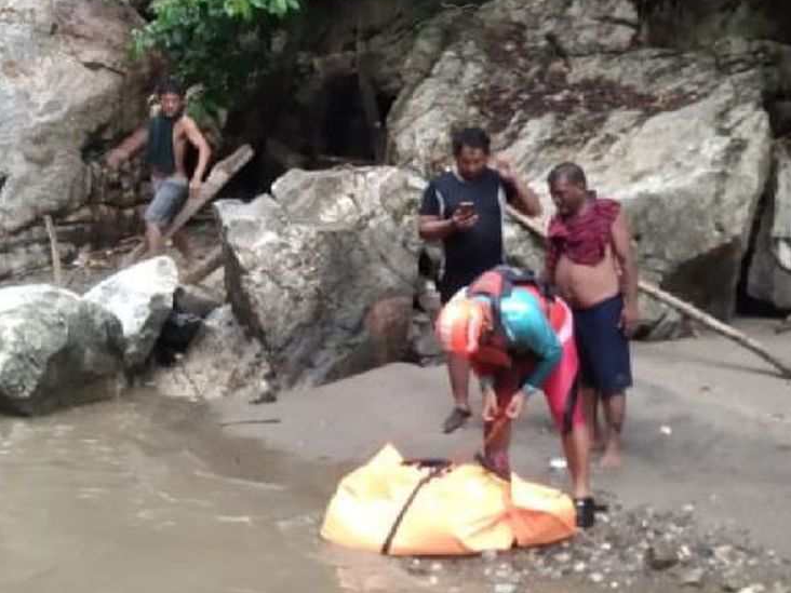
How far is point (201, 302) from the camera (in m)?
9.27
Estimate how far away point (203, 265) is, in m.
10.05
